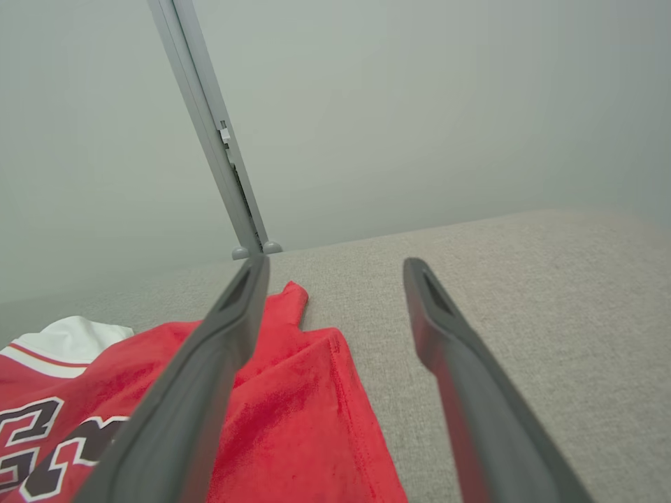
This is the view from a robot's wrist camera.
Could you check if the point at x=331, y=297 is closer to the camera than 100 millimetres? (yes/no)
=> no
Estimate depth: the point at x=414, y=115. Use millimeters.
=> approx. 608 millimetres
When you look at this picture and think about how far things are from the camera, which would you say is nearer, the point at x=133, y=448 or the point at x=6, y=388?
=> the point at x=133, y=448
